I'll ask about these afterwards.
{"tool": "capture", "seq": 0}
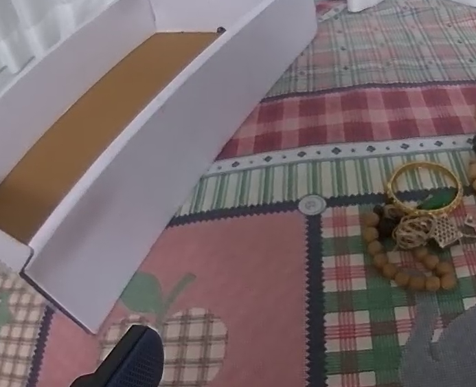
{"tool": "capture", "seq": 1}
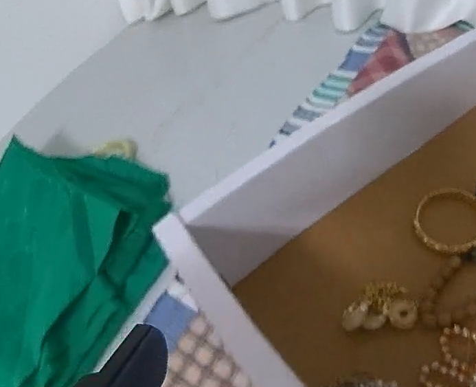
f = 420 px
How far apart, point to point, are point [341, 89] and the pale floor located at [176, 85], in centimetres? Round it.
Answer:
25 cm
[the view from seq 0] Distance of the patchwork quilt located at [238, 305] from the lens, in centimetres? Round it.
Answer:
31 cm
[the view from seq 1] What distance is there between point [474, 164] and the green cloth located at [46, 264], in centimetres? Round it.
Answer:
43 cm
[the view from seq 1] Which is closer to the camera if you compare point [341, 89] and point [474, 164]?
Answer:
point [474, 164]
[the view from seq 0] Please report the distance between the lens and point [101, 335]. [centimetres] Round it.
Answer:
32 cm
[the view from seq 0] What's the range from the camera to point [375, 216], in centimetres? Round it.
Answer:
31 cm
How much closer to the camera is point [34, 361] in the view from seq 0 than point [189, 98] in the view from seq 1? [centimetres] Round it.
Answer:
26 cm
